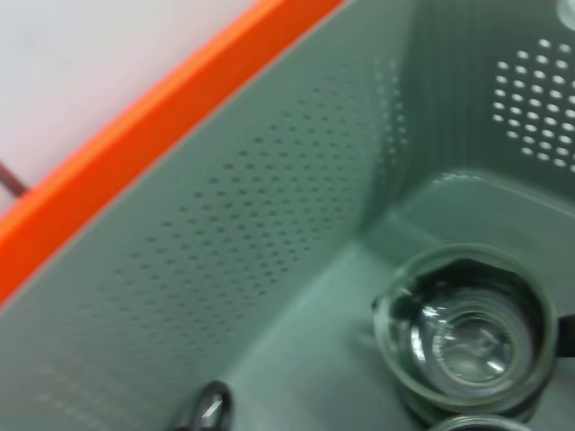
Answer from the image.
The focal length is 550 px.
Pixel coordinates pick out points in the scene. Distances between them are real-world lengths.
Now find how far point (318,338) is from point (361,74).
16.6 centimetres.
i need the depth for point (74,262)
22.5 centimetres.
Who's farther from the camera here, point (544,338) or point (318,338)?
Point (318,338).
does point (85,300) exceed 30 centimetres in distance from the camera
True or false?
False.
